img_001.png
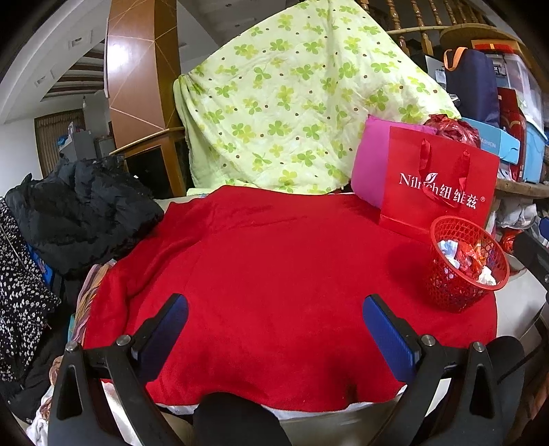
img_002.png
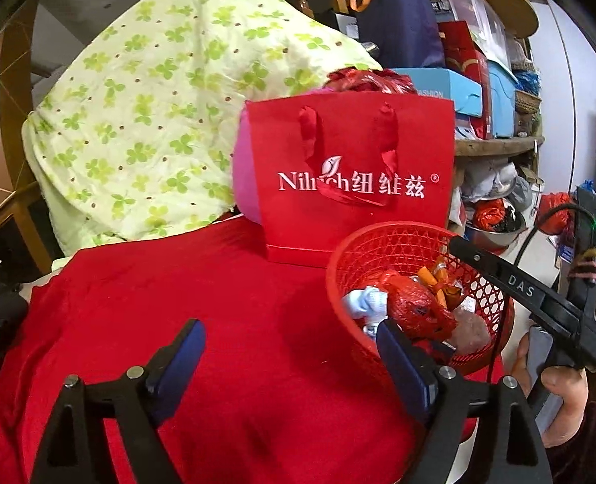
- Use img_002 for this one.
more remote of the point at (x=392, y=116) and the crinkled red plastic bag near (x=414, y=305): point at (x=392, y=116)
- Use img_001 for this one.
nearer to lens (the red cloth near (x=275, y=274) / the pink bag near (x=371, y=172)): red cloth
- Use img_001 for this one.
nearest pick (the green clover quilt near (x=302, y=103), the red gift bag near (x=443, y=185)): red gift bag
